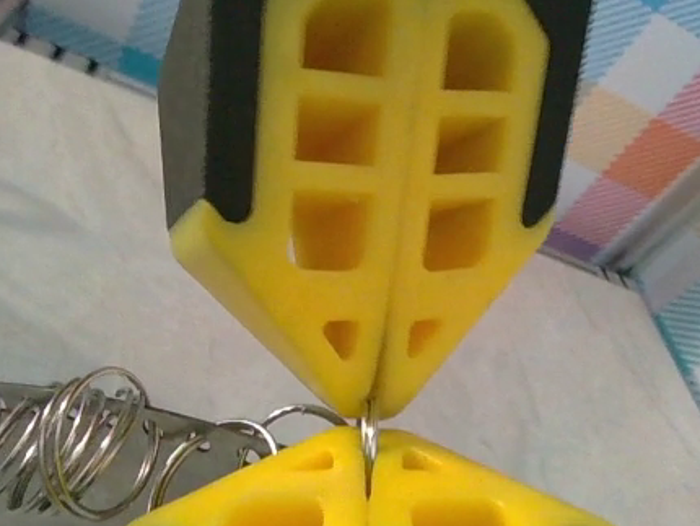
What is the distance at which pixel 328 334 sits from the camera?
0.087 meters

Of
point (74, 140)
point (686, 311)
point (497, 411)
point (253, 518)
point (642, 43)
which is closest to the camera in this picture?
point (253, 518)

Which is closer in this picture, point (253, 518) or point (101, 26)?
point (253, 518)

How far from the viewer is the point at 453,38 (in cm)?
8.4

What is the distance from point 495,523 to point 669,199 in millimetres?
780

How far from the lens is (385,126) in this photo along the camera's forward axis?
3.07 inches

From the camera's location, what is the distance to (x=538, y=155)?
88mm

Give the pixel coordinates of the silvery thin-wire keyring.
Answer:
(315, 412)

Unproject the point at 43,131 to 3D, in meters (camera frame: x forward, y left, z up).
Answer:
(0.447, 0.217, 0.093)

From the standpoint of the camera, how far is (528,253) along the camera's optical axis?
0.092 m

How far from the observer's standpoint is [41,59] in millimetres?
498

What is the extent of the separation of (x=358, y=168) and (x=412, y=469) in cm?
3.8

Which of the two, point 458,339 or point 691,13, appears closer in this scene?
point 458,339

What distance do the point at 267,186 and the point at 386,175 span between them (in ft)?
0.050

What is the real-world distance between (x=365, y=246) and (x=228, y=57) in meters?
0.029

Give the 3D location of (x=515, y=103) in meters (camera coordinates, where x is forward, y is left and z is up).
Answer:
(0.084, -0.022, 0.021)

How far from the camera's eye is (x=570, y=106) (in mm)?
88

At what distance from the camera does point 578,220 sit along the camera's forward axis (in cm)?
78.1
